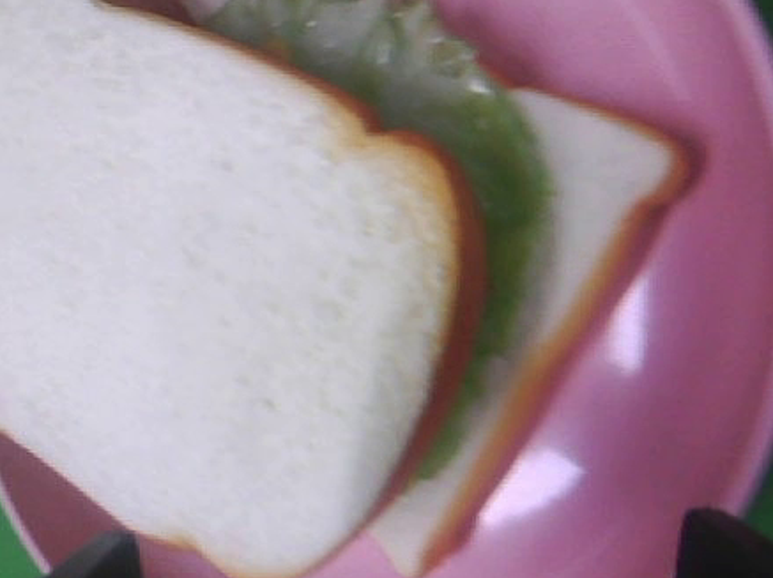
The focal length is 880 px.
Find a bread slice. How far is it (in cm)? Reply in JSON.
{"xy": [195, 283], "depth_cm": 17.7}
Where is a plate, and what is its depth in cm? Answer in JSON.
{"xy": [660, 425], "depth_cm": 18.7}
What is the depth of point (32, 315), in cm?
19.3
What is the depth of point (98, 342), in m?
0.188
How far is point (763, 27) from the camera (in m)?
0.179
